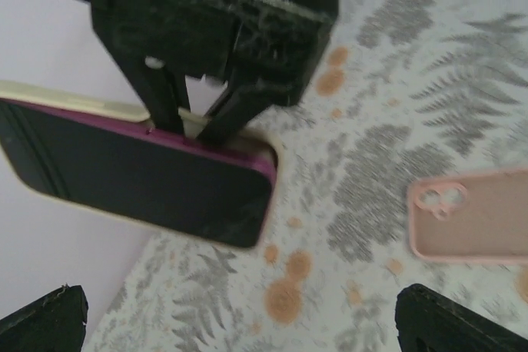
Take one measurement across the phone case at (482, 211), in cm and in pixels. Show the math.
True size ~ 7.7 cm
Endpoints: (482, 174), (482, 263)
Apparent size = 263 - 174 = 89 px
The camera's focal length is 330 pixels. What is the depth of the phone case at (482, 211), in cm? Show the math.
Distance from the camera = focal length * true size / apparent size = 330 * 7.7 / 89 = 28.6 cm
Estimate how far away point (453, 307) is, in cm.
7.4
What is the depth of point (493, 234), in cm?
26.5
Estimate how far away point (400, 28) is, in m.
0.398
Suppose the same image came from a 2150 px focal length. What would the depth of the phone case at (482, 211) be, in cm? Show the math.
Distance from the camera = focal length * true size / apparent size = 2150 * 7.7 / 89 = 186.0 cm
